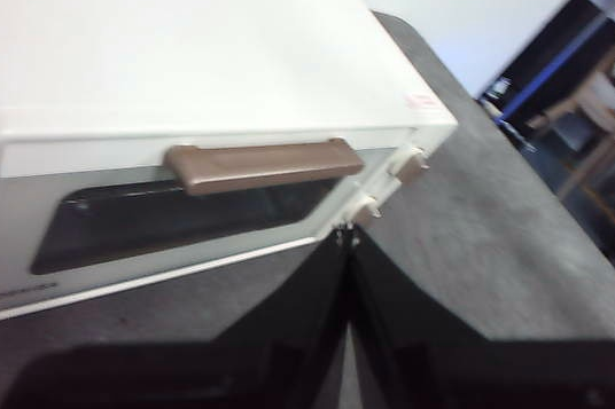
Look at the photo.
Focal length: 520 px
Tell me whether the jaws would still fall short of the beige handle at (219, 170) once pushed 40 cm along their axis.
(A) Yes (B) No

B

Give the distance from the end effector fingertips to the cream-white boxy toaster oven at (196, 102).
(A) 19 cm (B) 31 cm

A

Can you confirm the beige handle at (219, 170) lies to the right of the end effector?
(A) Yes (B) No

B

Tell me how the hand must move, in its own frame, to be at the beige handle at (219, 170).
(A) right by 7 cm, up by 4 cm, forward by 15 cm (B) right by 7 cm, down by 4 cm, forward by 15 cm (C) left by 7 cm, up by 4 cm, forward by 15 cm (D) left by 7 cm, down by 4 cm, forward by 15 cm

D

